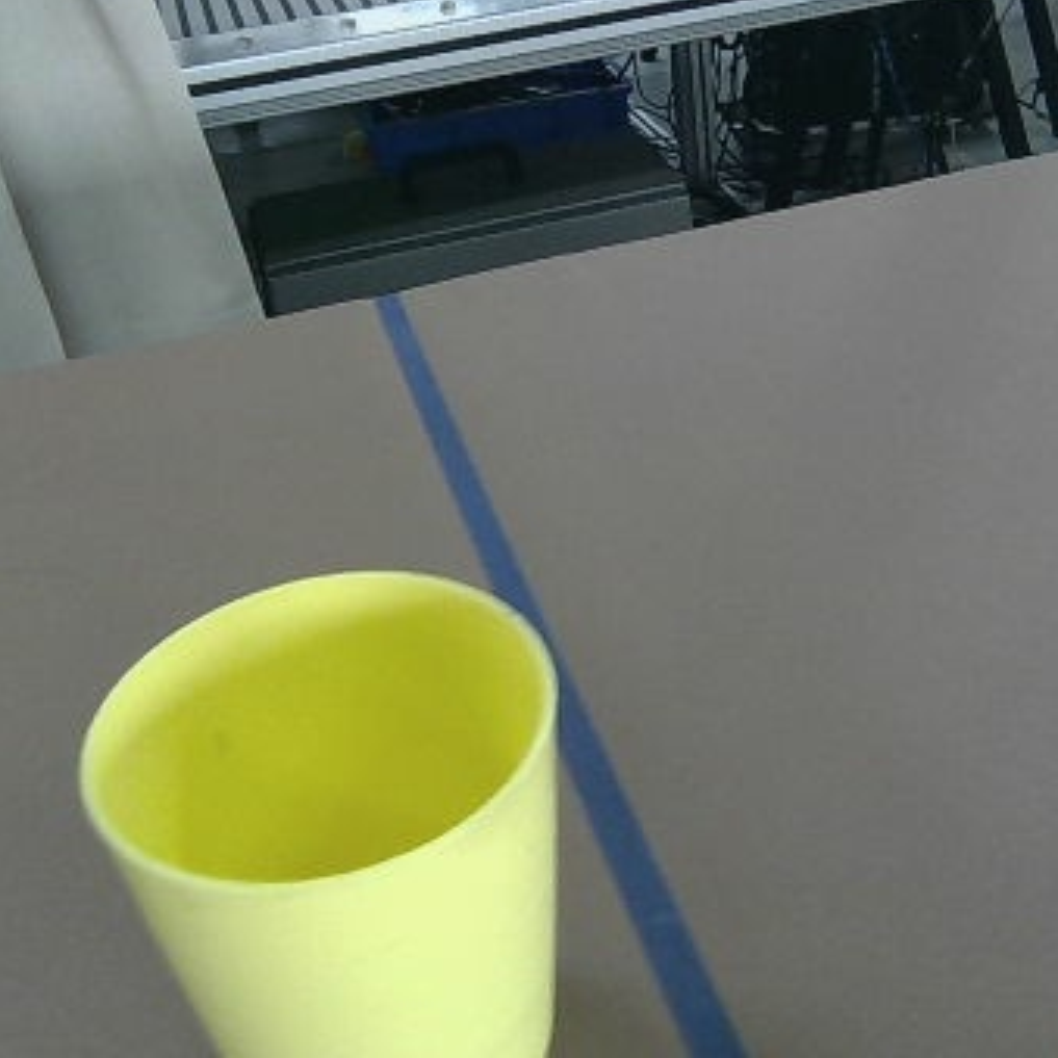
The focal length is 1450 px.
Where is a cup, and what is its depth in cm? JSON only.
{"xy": [319, 769], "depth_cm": 28.4}
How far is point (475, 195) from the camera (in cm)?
157.8
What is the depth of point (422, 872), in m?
0.218
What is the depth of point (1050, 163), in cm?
65.5
